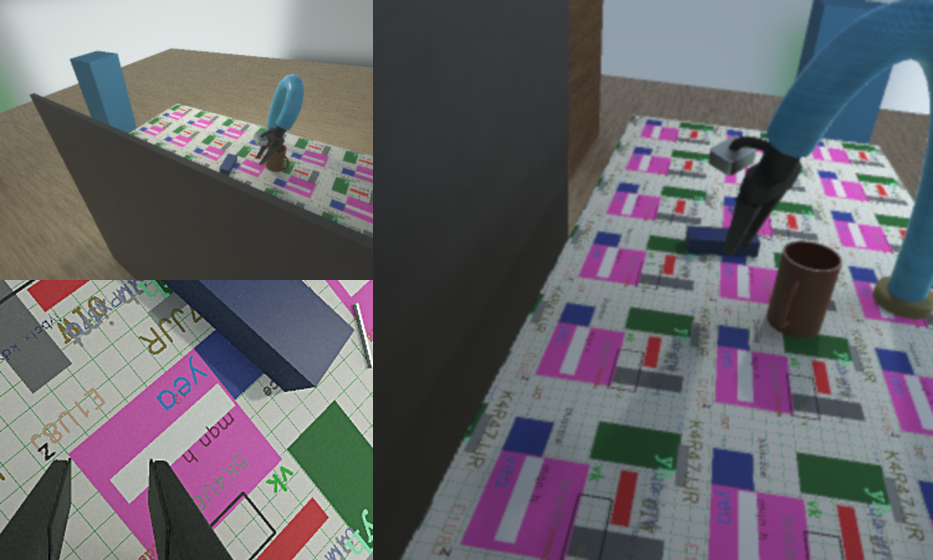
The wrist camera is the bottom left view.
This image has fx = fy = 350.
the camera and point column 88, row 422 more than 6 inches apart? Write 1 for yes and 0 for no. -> 1
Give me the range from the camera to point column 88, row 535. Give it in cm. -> 19.7 centimetres
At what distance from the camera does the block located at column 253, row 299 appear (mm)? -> 208 millimetres
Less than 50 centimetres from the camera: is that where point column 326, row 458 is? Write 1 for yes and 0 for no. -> 1
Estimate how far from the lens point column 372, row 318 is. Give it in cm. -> 27.7 centimetres
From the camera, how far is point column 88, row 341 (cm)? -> 19.8 centimetres
